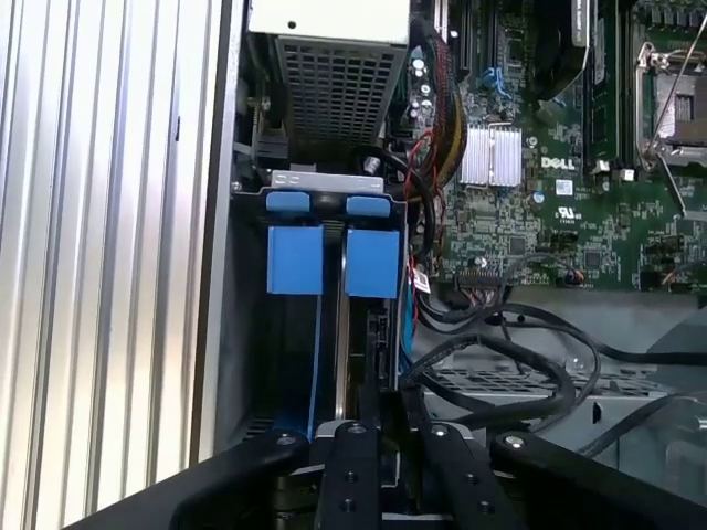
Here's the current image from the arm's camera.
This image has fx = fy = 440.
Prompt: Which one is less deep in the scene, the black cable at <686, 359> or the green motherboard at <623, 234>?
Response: black cable

